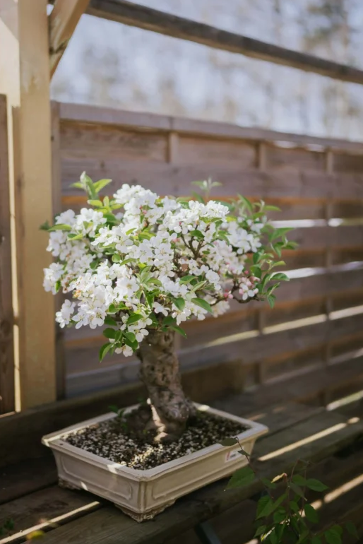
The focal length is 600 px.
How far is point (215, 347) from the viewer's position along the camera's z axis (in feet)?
7.65

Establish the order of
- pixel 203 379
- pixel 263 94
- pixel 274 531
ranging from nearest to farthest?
pixel 274 531 < pixel 203 379 < pixel 263 94

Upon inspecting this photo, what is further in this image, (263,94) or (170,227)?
(263,94)

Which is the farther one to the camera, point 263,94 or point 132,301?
point 263,94

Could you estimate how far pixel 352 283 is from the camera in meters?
3.05

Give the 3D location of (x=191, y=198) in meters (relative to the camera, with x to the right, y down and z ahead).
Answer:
(0.03, -0.19, 1.58)

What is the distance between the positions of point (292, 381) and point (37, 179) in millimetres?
1656

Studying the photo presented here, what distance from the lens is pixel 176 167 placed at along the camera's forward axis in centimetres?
211

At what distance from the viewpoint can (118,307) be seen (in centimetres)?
122

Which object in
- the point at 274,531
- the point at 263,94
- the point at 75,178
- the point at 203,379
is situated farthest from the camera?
the point at 263,94

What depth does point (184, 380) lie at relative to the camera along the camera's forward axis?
210cm

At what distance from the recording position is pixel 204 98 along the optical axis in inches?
340

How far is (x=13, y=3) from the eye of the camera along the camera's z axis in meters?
1.57

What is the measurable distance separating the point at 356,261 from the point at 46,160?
76.3 inches

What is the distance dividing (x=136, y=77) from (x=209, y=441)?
7.93m

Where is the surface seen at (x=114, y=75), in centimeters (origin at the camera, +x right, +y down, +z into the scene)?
(-98, -285, 864)

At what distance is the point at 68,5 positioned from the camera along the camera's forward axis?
158 centimetres

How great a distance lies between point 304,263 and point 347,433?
39.1 inches

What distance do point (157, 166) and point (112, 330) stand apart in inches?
38.5

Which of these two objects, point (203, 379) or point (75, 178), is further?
point (203, 379)

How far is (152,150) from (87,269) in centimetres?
82

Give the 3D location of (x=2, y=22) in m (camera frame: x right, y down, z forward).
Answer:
(-0.49, -0.68, 1.61)

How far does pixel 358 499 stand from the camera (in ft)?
9.40
